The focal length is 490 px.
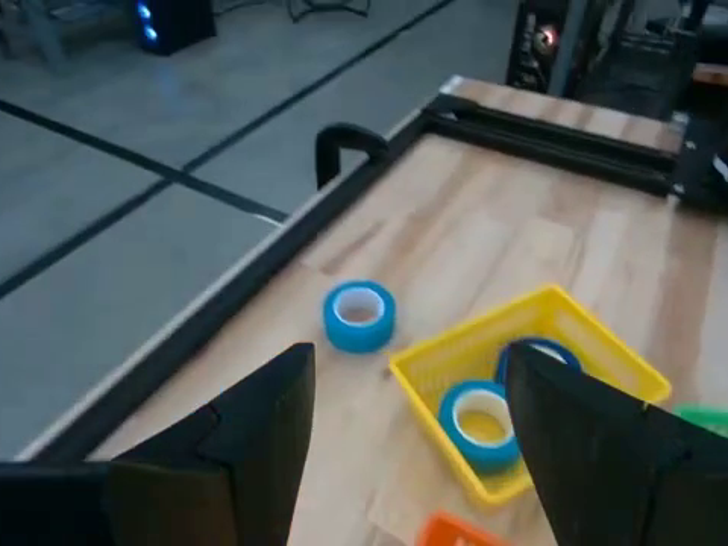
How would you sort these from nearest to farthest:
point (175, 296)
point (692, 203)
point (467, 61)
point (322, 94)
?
point (692, 203) → point (175, 296) → point (322, 94) → point (467, 61)

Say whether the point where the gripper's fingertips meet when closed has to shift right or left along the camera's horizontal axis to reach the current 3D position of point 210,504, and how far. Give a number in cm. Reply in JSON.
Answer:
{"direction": "left", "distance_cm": 2.8}

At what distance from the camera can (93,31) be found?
341.1 cm

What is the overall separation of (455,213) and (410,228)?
0.06 m

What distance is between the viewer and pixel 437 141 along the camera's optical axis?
0.65 metres

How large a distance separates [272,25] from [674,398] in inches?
145.39

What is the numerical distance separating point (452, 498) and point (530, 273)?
23.2cm

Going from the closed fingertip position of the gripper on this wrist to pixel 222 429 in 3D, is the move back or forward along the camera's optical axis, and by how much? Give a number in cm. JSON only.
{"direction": "back", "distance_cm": 4.4}

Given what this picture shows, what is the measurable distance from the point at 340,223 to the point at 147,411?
10.30 inches

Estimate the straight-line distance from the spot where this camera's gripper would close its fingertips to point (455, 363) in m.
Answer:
0.26

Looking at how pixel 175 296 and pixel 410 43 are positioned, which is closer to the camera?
pixel 175 296

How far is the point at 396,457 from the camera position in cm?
34.0

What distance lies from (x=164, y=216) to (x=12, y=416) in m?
0.87

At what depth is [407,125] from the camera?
0.64 meters

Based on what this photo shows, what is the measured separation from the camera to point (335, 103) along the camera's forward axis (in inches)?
100.54

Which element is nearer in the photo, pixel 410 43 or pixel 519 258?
pixel 519 258

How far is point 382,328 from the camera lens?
15.58 inches

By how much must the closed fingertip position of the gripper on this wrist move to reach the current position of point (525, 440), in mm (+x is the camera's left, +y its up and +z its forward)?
(-20, -12, -15)

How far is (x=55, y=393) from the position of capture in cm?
134.1

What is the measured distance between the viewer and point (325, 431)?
0.35 metres

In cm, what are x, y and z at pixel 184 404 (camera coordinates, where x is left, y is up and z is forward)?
(13.7, -10.0, 37.4)

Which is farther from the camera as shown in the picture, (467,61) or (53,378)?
(467,61)

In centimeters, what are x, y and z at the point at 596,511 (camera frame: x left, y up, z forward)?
(-3.4, -3.5, 7.1)

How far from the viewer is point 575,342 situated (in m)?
0.37

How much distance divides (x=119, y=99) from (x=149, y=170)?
31.85 inches

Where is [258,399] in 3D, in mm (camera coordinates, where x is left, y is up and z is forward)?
(16, -19, 75)

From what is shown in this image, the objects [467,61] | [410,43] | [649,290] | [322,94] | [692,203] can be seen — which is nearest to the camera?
[649,290]
